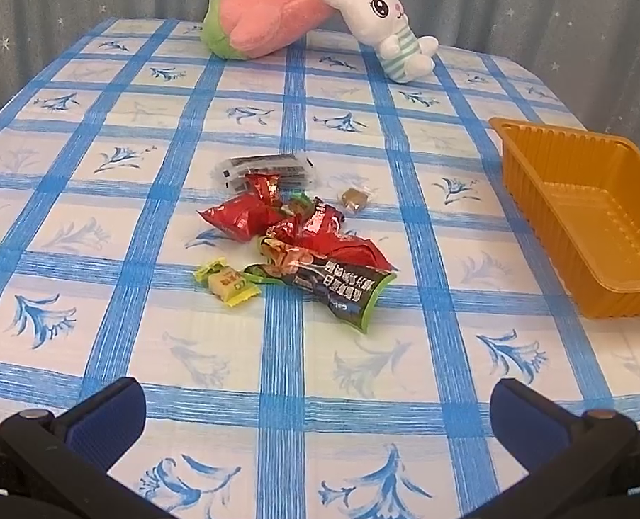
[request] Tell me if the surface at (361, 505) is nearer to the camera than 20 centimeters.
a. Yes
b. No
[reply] b
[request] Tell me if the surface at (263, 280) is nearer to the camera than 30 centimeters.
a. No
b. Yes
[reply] a
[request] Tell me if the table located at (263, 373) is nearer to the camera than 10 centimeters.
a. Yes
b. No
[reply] b
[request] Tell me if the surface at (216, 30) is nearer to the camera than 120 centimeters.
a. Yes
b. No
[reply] a
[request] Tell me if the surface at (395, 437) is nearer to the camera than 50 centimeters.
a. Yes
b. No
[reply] a
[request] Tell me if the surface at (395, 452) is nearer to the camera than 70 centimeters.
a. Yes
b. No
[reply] a
